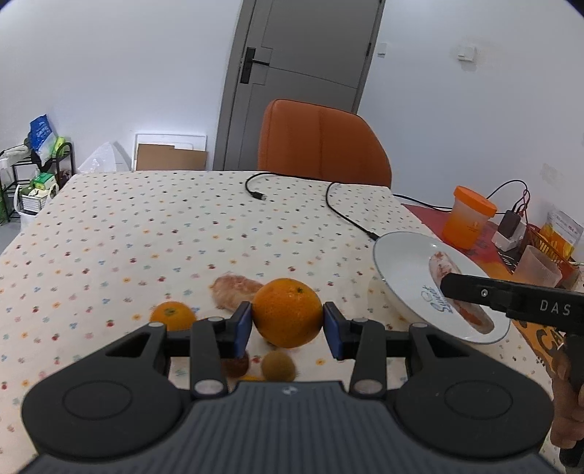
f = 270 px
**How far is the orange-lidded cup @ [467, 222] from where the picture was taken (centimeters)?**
45.5 cm from the camera.

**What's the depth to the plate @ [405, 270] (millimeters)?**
About 342 mm from the camera.

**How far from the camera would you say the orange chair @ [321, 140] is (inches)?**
28.6 in.

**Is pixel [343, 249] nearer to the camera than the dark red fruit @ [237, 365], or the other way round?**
The dark red fruit @ [237, 365] is in front.

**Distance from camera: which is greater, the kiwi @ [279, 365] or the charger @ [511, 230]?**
My answer is the charger.

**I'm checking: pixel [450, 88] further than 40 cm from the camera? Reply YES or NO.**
YES

